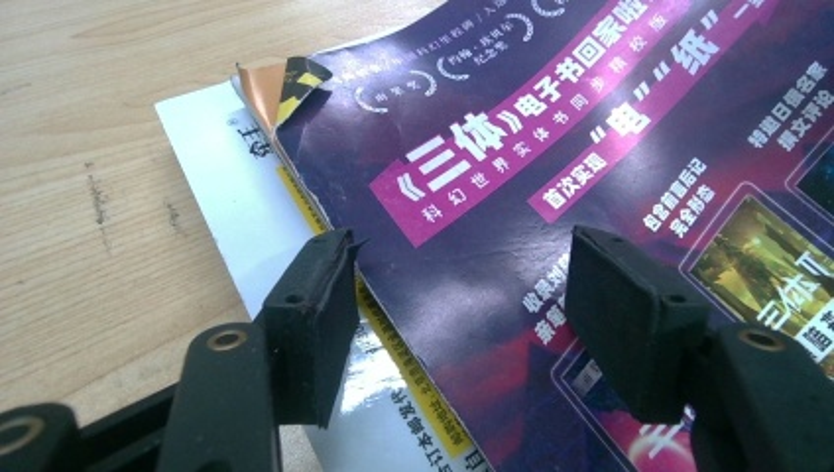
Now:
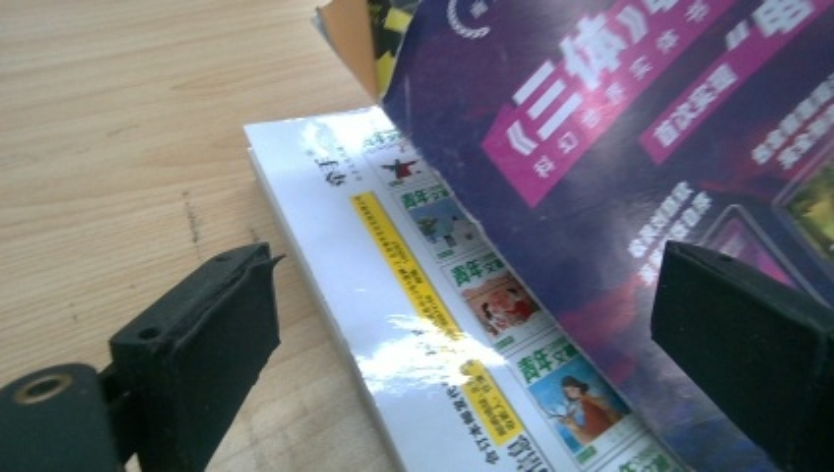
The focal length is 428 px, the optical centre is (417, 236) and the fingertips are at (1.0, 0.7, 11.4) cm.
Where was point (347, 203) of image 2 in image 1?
[273, 174]
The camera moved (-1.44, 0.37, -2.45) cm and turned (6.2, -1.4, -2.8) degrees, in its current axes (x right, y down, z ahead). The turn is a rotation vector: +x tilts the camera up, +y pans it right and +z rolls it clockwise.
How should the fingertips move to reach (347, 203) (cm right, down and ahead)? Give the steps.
Same point in image 1: (273, 174)
Lens distortion: small
Corrected for the turn = (273, 174) rotated by (-6.2, 1.4, 2.8) degrees = (288, 214)
Shift in x = 288 - 347 = -59 px
Pixels from centre = 288 - 417 = -129 px
Depth = (focal length * move right - pixels from centre * move ahead) / shift = (428 * (-1.44) - (-129) * (-2.45)) / (-59) = (-616.32 - 316.05) / (-59) = -932.37 / (-59) = 15.8 cm
Right of the camera = (x - centre x) * depth / focal length = (347 - 417) * 15.8 / 428 = -2.6 cm
Down from the camera = (y - centre y) * depth / focal length = (203 - 236) * 15.8 / 428 = -1.2 cm
Offset = (right, down, depth) - fingertips = (-2.6, -1.2, 15.8) - (1.0, 0.7, 11.4) = (-3.6, -1.9, 4.4) cm
Between the fingers? no
